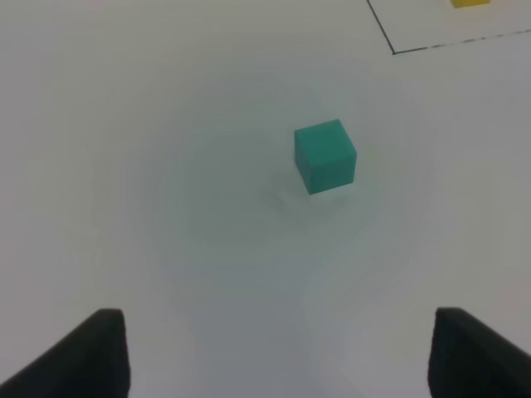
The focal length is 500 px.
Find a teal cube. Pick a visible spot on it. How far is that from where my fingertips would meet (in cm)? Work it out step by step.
Where the fingertips would meet: pixel (283, 324), depth ~ 12.4 cm
Teal cube: pixel (325, 151), depth ~ 39.4 cm
Forward = object depth - fingertip depth = 39.4 - 12.4 = 27.0 cm
Right of the fingertips ~ 4.0 cm
Down from the fingertips ~ -7.0 cm
Distance = sqrt(forward**2 + right**2 + down**2) = sqrt(27.0**2 + 4.0**2 + (-7.0)**2) = 28.2 cm
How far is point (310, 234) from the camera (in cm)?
39.7
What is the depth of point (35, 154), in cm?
44.4
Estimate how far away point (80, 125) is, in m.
0.464
